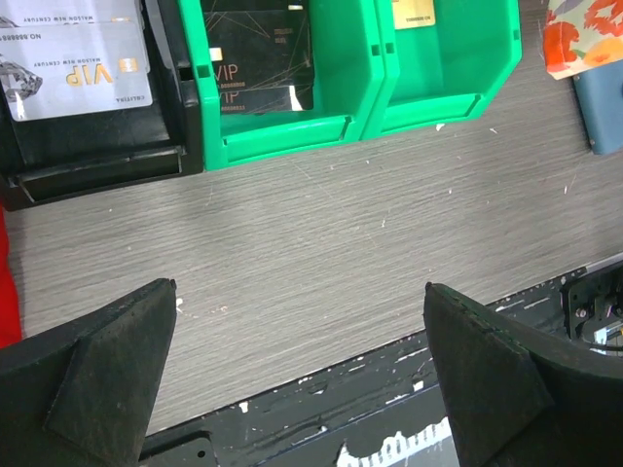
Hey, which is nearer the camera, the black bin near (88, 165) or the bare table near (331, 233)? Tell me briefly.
Closer: the black bin
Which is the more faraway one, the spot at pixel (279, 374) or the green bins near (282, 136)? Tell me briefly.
Looks like the spot at pixel (279, 374).
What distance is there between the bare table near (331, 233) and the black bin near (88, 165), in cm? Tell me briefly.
roughly 19.4 cm
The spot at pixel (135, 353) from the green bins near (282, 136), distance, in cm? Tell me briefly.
About 20.7 cm apart.
